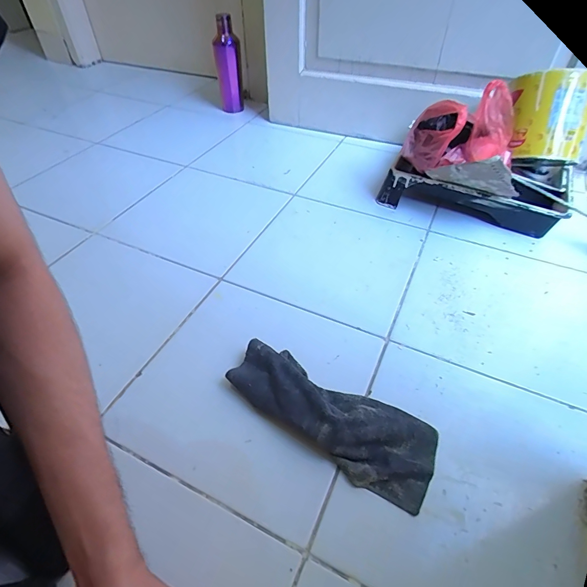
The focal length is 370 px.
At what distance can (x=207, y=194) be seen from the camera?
963 millimetres

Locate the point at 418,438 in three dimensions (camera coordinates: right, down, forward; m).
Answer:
(0.150, 0.175, 0.448)

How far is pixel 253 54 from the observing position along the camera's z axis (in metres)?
1.117

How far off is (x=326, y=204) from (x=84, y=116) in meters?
1.240

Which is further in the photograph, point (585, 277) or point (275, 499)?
point (585, 277)

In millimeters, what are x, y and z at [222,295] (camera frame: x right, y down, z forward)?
(-119, 4, 621)

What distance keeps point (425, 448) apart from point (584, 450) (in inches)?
7.59

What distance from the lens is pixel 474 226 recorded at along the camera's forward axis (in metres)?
0.751

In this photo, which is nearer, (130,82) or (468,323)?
(468,323)

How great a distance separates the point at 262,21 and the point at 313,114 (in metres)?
0.259

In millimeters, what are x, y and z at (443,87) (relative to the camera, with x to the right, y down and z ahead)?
(358, -492, 887)

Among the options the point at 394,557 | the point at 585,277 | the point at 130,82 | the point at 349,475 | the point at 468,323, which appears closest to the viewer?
the point at 394,557

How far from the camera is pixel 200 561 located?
0.374 m

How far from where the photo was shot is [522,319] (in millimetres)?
579

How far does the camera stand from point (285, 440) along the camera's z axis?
45.8cm

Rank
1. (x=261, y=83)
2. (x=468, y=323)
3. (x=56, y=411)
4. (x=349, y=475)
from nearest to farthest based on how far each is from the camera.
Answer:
(x=56, y=411), (x=349, y=475), (x=468, y=323), (x=261, y=83)

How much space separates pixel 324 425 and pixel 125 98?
146.9 centimetres

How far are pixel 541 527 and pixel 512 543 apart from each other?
0.038m

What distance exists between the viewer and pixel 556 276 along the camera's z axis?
25.85 inches

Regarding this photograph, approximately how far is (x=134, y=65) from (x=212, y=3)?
0.429 m

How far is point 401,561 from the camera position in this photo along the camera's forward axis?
14.77 inches

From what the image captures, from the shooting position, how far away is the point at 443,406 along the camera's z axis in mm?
488

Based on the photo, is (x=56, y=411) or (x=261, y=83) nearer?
(x=56, y=411)
